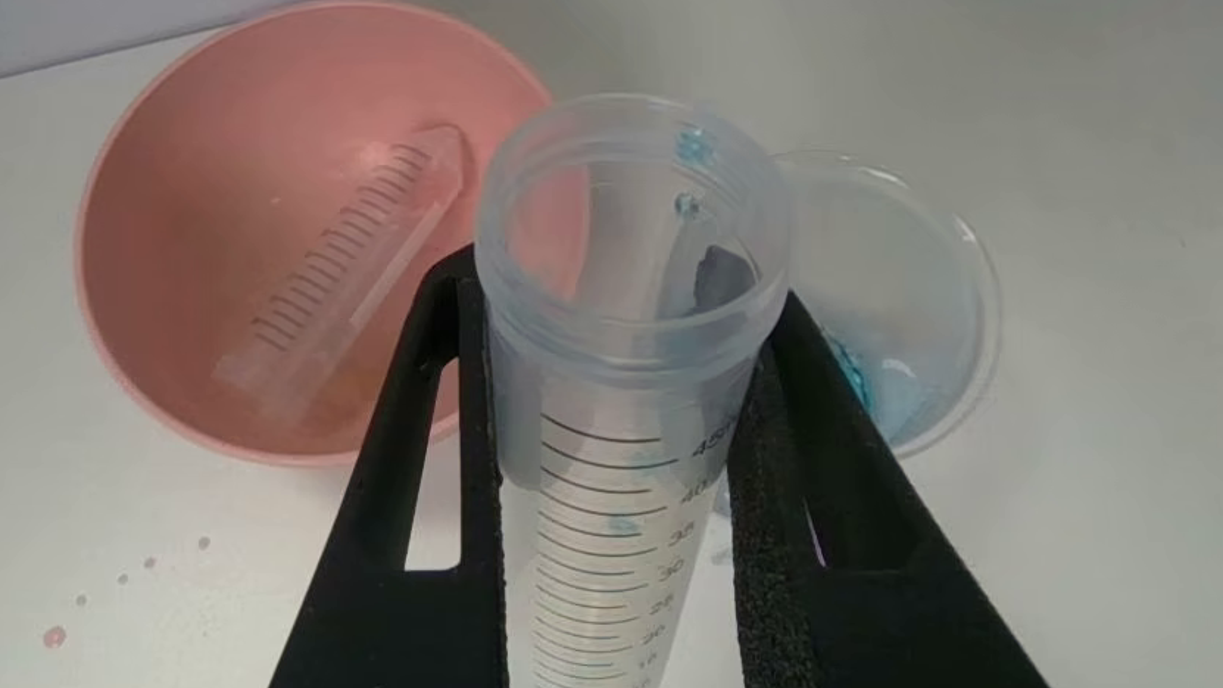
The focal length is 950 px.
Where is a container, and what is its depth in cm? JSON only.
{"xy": [596, 335], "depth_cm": 9.7}
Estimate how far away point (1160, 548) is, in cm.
30.2
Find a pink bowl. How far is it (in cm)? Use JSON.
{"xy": [217, 187], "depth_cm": 32.3}
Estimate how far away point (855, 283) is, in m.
0.253
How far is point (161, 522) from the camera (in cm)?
33.0
